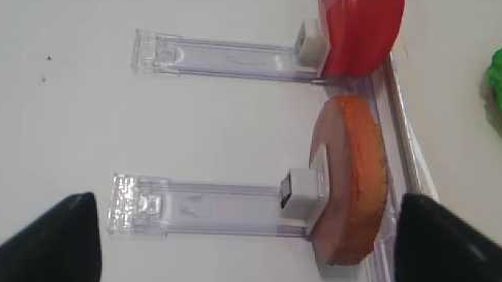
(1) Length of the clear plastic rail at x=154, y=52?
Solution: About 13.0 centimeters.
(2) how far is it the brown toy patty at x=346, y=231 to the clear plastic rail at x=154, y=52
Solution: About 21.1 centimeters.
